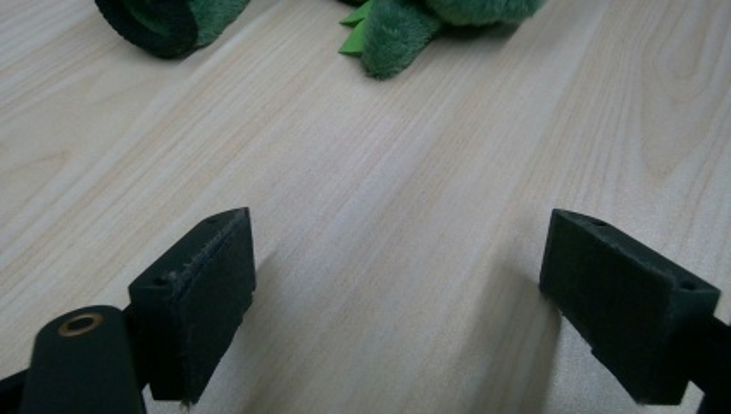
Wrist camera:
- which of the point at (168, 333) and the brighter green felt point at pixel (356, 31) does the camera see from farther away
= brighter green felt point at pixel (356, 31)
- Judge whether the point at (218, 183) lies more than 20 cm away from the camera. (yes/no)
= No.
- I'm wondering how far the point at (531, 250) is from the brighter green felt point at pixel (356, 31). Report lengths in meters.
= 0.105
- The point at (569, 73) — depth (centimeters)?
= 14.2
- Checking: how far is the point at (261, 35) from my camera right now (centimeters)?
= 15.2
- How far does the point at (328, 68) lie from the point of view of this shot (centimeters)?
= 14.3
